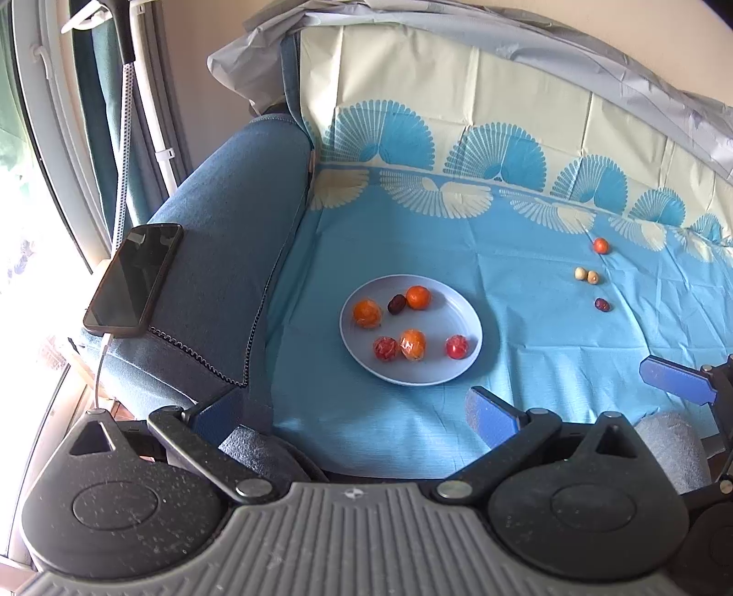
What's the camera depth reading for the surface at x=85, y=257, in cm? Answer: 85.3
The surface at x=171, y=315 and the surface at x=215, y=482: which one is nearer to the camera? Answer: surface at x=215, y=482
how far away is the surface at x=349, y=397 from the camera in this shot
Report lengths in cm. Answer: 39.6
Which one is less deep in the scene, the surface at x=68, y=229 or the surface at x=394, y=354? Answer: surface at x=394, y=354
What is the distance between the surface at x=171, y=315 and the surface at x=85, y=257, measured point to point, in cm? Answer: 92.2
Let me check the distance from the surface at x=394, y=354 to the surface at x=349, y=397. Report lengths in cm. Answer: 7.9
